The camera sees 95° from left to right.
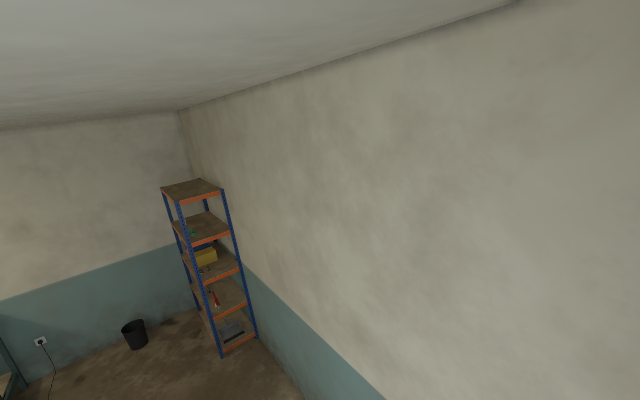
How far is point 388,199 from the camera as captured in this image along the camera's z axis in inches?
42.50

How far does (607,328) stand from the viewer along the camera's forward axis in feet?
2.117

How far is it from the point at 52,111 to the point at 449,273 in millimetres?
2098

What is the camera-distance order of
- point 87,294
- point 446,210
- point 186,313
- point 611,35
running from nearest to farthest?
point 611,35 < point 446,210 < point 87,294 < point 186,313

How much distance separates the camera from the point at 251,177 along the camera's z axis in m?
2.155

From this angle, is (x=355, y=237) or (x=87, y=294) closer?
(x=355, y=237)

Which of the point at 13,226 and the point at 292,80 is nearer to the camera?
the point at 292,80

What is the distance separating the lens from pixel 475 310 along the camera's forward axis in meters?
0.909

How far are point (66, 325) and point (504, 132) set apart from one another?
4478 mm

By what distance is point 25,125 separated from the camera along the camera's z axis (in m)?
2.470

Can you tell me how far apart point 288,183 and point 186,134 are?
2393 millimetres

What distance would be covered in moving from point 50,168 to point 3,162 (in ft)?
1.091

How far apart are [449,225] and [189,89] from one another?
1.314m

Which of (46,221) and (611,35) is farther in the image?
(46,221)

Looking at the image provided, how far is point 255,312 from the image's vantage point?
10.548 feet

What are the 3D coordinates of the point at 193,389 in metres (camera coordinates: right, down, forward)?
(-1.226, 1.837, 2.861)

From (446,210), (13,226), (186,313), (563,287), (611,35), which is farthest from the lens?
(186,313)

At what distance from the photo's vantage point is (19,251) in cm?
297.7

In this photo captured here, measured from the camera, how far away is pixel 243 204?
8.162 ft

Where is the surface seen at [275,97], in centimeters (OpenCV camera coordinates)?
(-23.2, -53.5, 154.1)

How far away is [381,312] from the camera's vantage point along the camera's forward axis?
1.313 m

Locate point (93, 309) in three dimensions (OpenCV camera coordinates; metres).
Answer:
(-2.635, 1.274, 3.434)

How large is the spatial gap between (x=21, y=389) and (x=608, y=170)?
4978 millimetres
